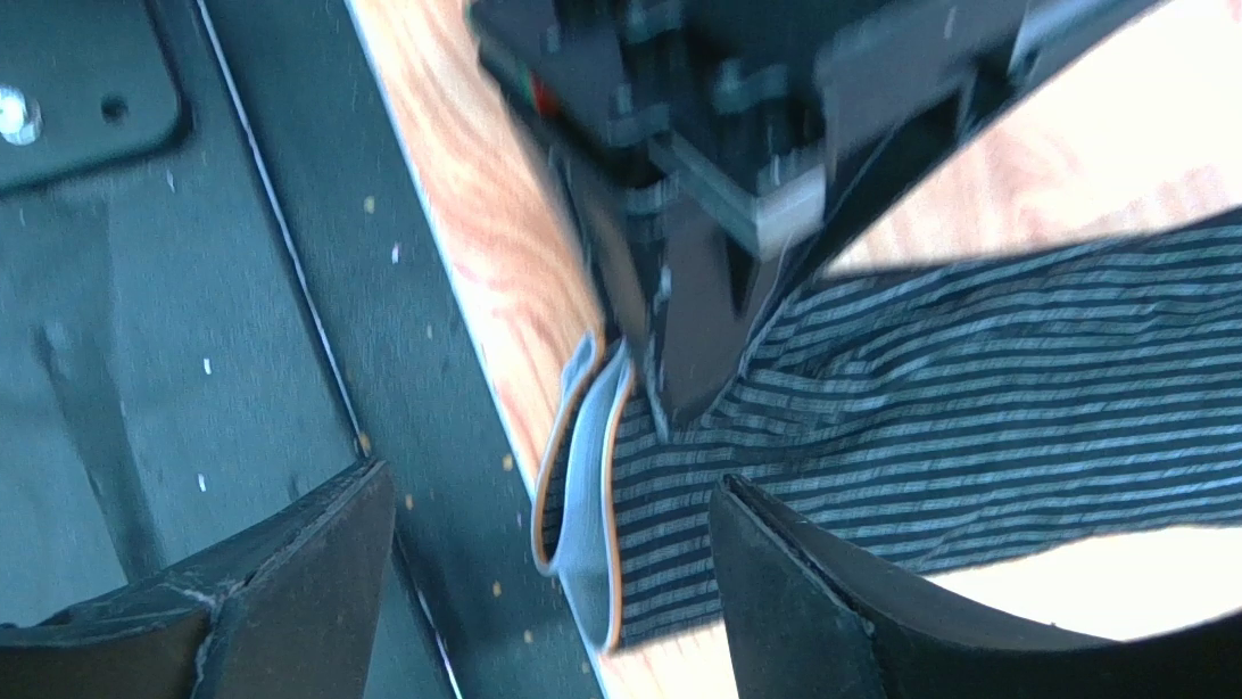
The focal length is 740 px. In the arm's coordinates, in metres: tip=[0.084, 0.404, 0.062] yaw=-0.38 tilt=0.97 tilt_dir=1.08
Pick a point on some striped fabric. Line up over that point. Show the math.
Striped fabric: at (987, 411)
Spot straight below the gripper: (525, 486)
Offset right in the picture ≈ 0.138 m
Offset up in the picture ≈ 0.022 m
Picture right, in the arm's axes = (cos(yaw), sin(yaw)) = (cos(-0.38), sin(-0.38)) = (0.929, -0.371)
Picture up, in the arm's axes = (-sin(yaw), cos(yaw)) = (0.371, 0.929)
Move = offset right × picture right + offset up × picture up = 0.138 × (0.929, -0.371) + 0.022 × (0.371, 0.929) = (0.136, -0.031) m
Goal = tip + move = (0.084, 0.404) + (0.136, -0.031) = (0.220, 0.373) m
Length of the move = √(0.136² + (-0.031)²) = 0.139 m
Lined up already (within 0.02 m)? 0.139 ≥ 0.02, so no
